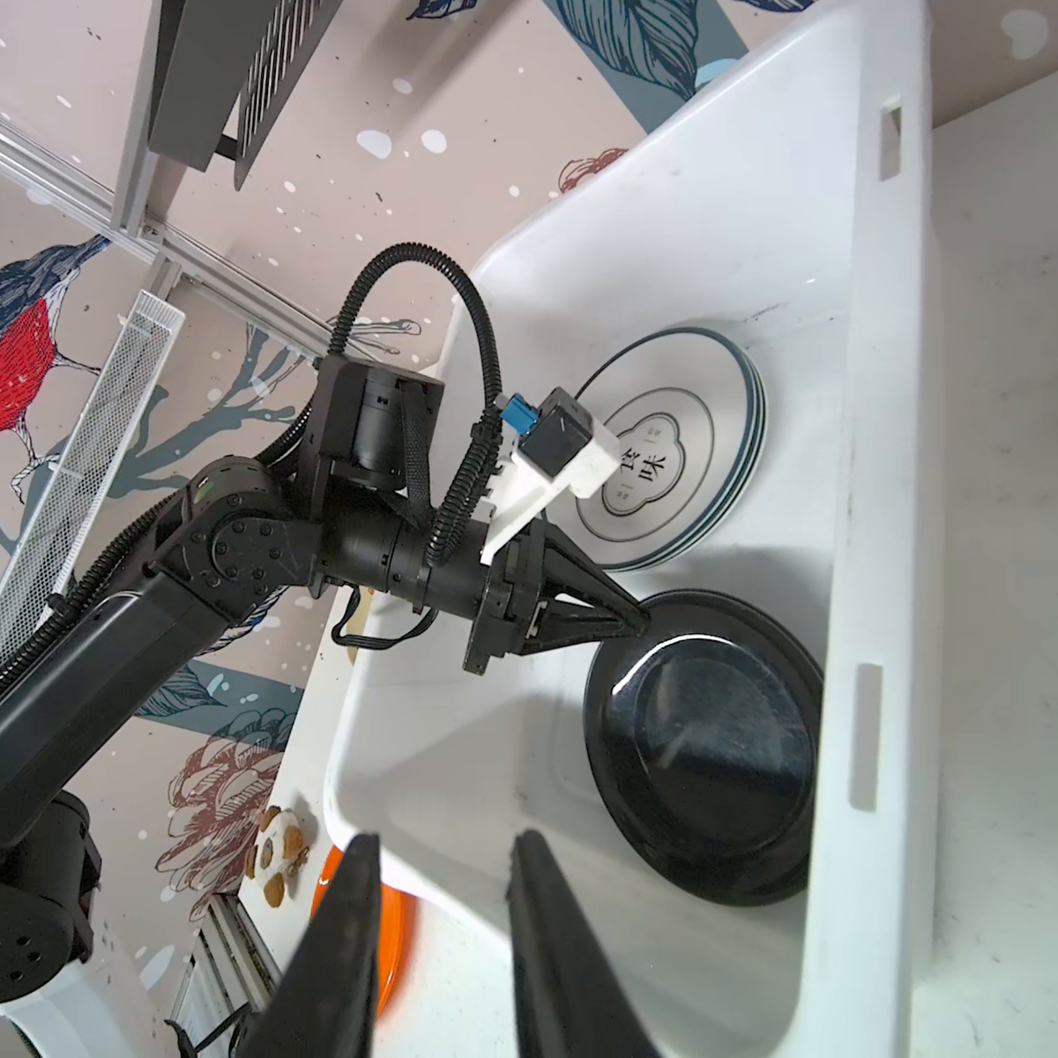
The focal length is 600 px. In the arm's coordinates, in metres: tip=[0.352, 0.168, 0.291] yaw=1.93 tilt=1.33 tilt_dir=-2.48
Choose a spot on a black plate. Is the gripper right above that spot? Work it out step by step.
Black plate: at (703, 703)
Going straight down, the gripper lands at: (819, 940)
Offset right in the image: about -0.072 m
Offset up in the image: about 0.126 m
Image right, in the arm's axes = (cos(yaw), sin(yaw)) = (cos(1.93), sin(1.93)) = (-0.352, 0.936)
Image up, in the arm's axes = (-sin(yaw), cos(yaw)) = (-0.936, -0.352)
Move = offset right * image right + offset up * image up = -0.072 * (-0.352, 0.936) + 0.126 * (-0.936, -0.352) = (-0.093, -0.112) m
Goal = tip + move = (0.352, 0.168) + (-0.093, -0.112) = (0.259, 0.056) m
Length of the move = sqrt((-0.093)^2 + (-0.112)^2) = 0.146 m
Lined up (within 0.02 m)? 0.146 >= 0.02, so no
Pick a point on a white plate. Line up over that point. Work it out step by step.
White plate: at (679, 391)
Going straight down, the gripper lands at: (819, 940)
Offset right in the image: about -0.015 m
Offset up in the image: about 0.328 m
Image right, in the arm's axes = (cos(yaw), sin(yaw)) = (cos(1.93), sin(1.93)) = (-0.352, 0.936)
Image up, in the arm's axes = (-sin(yaw), cos(yaw)) = (-0.936, -0.352)
Move = offset right * image right + offset up * image up = -0.015 * (-0.352, 0.936) + 0.328 * (-0.936, -0.352) = (-0.302, -0.129) m
Goal = tip + move = (0.352, 0.168) + (-0.302, -0.129) = (0.050, 0.039) m
Length of the move = sqrt((-0.302)^2 + (-0.129)^2) = 0.328 m
Lined up already (within 0.02 m)? 0.328 >= 0.02, so no
